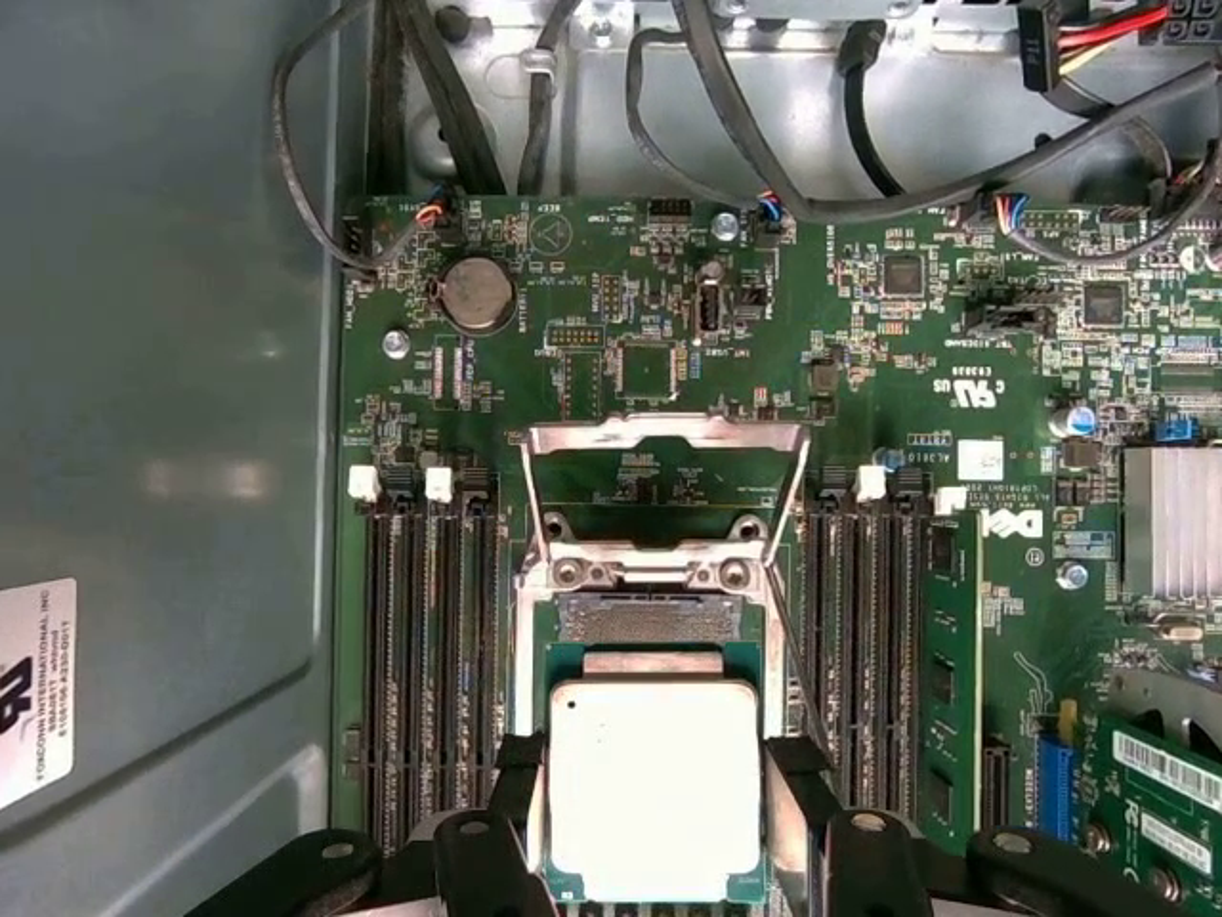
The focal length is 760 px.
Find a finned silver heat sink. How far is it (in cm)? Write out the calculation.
Position in the image: (1169, 522)
Edge pixels: (1172, 447), (1172, 597)
Size in the image = 597 - 447 = 150 px
True size ≈ 4.1 cm
Depth = focal length · true size / size in the image = 760 · 4.1 / 150 = 20.8 cm
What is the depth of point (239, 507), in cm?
16.7
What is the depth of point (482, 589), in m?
0.21
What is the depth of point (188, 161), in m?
0.14
